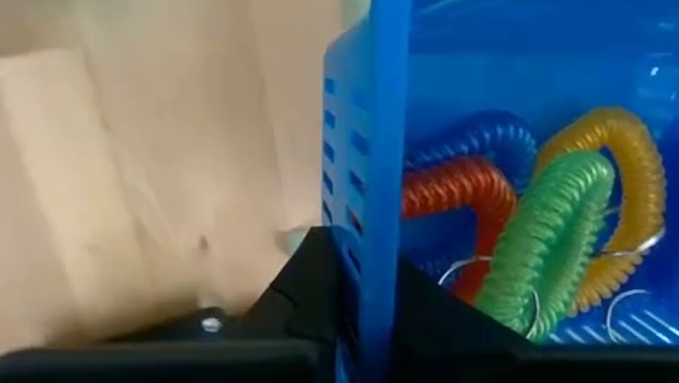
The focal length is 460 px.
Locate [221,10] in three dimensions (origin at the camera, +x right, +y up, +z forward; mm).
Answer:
(-66, 100, 248)

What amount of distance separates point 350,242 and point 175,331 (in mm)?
239

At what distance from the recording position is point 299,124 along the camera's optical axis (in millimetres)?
285

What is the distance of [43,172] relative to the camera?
9.42 inches

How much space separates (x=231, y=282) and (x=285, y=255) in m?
0.039

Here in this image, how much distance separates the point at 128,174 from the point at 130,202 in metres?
0.017

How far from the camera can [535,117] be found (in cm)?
15.1

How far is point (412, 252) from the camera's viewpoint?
0.149m

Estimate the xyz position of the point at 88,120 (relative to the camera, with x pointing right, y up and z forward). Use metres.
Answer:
(-0.137, 0.039, 0.240)

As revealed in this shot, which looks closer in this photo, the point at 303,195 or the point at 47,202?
the point at 47,202

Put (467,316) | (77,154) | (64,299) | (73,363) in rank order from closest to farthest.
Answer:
(73,363), (467,316), (77,154), (64,299)

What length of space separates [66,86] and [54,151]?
36 millimetres

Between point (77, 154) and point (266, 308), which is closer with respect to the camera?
point (266, 308)

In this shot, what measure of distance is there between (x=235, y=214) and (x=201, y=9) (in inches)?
4.82

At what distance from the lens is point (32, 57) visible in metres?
0.221

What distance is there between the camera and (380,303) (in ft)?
0.229

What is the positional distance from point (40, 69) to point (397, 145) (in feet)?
0.769

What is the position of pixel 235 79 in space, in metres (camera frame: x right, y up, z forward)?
(-0.061, 0.065, 0.263)

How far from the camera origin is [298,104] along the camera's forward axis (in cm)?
28.1

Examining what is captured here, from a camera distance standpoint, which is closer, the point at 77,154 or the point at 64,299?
the point at 77,154

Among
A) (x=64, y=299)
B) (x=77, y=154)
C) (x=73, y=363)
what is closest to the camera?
(x=73, y=363)

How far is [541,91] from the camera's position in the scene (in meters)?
0.150

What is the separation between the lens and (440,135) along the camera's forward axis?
143 millimetres
